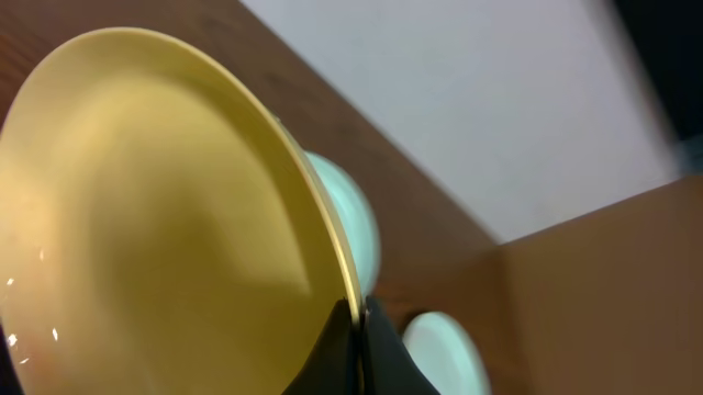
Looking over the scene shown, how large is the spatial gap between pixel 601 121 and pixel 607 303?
339 mm

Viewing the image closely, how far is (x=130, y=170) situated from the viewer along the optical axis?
144mm

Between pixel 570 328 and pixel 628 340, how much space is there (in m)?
0.09

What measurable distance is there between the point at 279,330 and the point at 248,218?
41 millimetres

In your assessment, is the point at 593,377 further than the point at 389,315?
Yes

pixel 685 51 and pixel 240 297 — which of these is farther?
pixel 685 51

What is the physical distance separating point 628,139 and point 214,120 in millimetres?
772

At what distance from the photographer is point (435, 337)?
0.51m

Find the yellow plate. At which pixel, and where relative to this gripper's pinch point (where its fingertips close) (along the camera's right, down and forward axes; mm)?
(155, 221), offset (-78, -25, 49)

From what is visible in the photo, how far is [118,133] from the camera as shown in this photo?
142mm

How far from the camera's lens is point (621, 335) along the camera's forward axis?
0.62m

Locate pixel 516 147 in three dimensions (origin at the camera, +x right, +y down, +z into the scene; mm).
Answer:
(325, -94, 685)

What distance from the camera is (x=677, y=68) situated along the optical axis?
0.55m

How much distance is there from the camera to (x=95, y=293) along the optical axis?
0.16 metres

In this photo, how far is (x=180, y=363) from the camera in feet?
0.48

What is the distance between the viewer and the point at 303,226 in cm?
11.5

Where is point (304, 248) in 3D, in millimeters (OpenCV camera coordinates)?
(-14, 17, 116)

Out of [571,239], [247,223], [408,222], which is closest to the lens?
[247,223]
